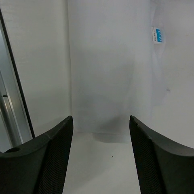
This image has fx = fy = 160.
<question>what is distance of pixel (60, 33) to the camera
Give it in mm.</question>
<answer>I'd say 164 millimeters.</answer>
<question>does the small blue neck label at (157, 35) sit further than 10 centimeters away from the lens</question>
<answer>yes</answer>
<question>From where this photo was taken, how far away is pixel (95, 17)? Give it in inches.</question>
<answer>Roughly 6.8 inches.</answer>
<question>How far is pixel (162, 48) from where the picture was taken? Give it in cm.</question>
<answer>It's about 25.9 centimeters away.</answer>
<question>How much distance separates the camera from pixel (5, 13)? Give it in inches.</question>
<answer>Looks like 5.4 inches.</answer>
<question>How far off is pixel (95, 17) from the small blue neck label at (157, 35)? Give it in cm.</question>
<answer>Around 11.1 centimeters.</answer>
